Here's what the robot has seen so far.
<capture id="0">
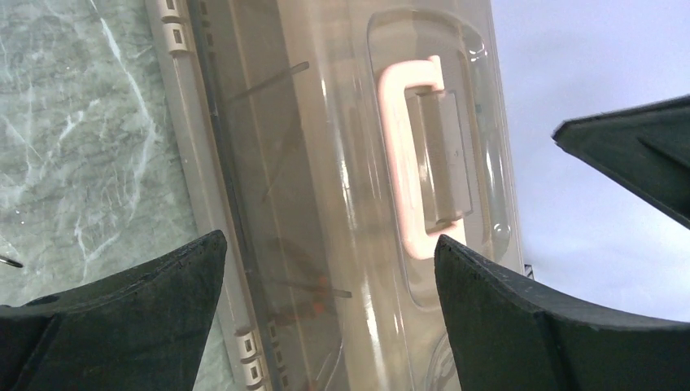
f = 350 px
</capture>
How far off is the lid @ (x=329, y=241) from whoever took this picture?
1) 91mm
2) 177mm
2) 177mm
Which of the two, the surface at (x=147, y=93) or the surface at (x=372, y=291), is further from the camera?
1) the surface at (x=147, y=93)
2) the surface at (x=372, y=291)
1) the surface at (x=147, y=93)
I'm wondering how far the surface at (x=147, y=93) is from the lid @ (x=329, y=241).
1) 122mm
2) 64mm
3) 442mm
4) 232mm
4) 232mm
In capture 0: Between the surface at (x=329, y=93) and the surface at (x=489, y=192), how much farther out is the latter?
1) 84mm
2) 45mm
1) 84mm
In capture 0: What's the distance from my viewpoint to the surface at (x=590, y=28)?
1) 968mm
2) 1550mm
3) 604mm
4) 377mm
3) 604mm
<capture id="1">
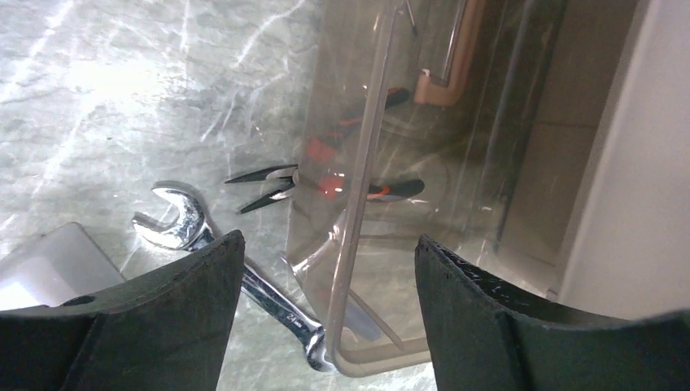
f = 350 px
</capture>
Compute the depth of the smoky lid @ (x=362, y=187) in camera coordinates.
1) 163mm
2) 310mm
1) 163mm
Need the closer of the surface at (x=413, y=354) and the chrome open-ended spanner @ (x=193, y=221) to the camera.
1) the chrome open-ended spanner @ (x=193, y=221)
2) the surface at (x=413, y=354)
2) the surface at (x=413, y=354)
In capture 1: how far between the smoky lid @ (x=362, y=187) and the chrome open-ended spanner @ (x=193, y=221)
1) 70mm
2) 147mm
2) 147mm
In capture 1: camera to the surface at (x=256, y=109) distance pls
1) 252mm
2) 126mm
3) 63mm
1) 252mm
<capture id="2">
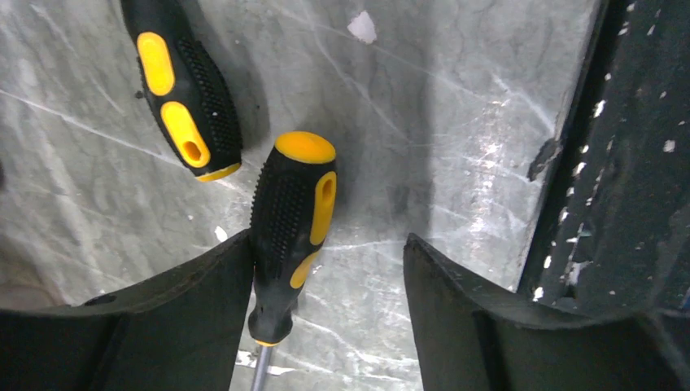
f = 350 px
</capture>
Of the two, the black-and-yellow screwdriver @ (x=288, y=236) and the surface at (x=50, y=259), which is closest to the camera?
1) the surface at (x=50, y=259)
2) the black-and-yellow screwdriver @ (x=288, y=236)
2) the black-and-yellow screwdriver @ (x=288, y=236)
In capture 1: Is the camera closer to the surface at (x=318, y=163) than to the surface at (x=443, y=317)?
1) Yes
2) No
2) No
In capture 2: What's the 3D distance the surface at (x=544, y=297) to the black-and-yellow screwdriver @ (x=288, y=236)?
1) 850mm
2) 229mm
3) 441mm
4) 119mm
4) 119mm
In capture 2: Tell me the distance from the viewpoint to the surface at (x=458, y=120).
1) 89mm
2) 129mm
2) 129mm
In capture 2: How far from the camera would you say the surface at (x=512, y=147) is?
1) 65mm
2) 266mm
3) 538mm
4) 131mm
4) 131mm
